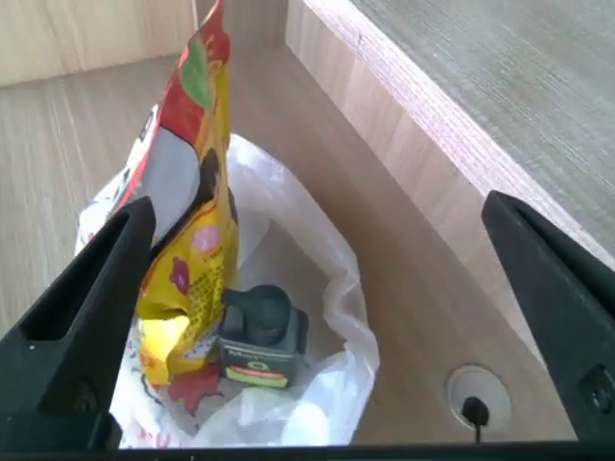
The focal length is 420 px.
Of the surface at (276, 127) and the surface at (463, 226), which sits deeper in the scene? Answer in a sentence. Answer: Out of the surface at (276, 127) and the surface at (463, 226), the one further from the camera is the surface at (276, 127).
Of the surface at (319, 281) and the surface at (10, 96), which sits deeper in the scene? Answer in a sentence. Answer: Out of the surface at (319, 281) and the surface at (10, 96), the one further from the camera is the surface at (10, 96).
Of the surface at (401, 389) and the surface at (408, 275), which sits deeper in the scene? Answer in a sentence. Answer: Out of the surface at (401, 389) and the surface at (408, 275), the one further from the camera is the surface at (408, 275).
What is the depth value of the surface at (253, 182) in mm? Answer in a sentence. Answer: Measured from the camera, the surface at (253, 182) is 426 millimetres away.
how far away is the surface at (408, 275) from the surface at (276, 127)
[mm] Answer in a sentence. Answer: Measured in 3D, the distance from the surface at (276, 127) to the surface at (408, 275) is 264 millimetres.
